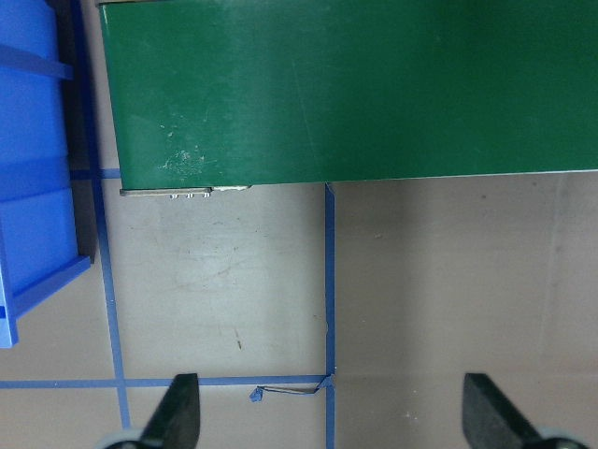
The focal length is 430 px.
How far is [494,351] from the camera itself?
492mm

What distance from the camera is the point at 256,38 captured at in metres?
0.35

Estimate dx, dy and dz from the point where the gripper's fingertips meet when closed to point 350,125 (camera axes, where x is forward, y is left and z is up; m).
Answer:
(0.205, -0.029, 0.142)

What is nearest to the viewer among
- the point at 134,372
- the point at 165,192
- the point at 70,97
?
the point at 165,192

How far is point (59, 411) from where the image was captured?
505mm

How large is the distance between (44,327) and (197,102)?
12.53 inches

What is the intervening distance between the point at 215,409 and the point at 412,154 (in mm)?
363

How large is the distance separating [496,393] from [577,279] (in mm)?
424

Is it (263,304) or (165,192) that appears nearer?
(165,192)

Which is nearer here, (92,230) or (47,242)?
(47,242)

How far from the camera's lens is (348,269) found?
1.542 feet

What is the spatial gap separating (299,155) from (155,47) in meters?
0.15

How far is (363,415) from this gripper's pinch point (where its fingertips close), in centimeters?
39.0

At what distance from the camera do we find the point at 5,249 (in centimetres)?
32.6

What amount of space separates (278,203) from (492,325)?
0.902ft

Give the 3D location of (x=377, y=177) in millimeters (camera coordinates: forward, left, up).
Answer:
(373, -65, 42)

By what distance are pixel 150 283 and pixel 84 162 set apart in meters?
0.14

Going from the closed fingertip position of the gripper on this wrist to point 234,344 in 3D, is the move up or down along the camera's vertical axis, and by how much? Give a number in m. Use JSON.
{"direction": "down", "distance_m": 0.076}

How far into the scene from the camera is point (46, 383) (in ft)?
1.63

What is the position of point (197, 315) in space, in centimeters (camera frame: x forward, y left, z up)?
(48.0, 11.5, -9.9)

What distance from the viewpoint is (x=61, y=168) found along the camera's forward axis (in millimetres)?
422

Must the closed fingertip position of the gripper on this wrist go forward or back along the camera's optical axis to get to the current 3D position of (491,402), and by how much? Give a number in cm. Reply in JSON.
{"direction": "back", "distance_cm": 3.6}

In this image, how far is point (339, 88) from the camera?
359mm

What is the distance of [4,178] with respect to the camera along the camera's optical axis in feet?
1.10

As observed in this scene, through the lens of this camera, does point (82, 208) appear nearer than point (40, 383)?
Yes

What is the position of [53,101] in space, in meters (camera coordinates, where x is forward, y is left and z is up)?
(0.404, 0.231, 0.117)

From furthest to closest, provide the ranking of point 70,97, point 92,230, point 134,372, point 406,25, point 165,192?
1. point 134,372
2. point 92,230
3. point 70,97
4. point 165,192
5. point 406,25
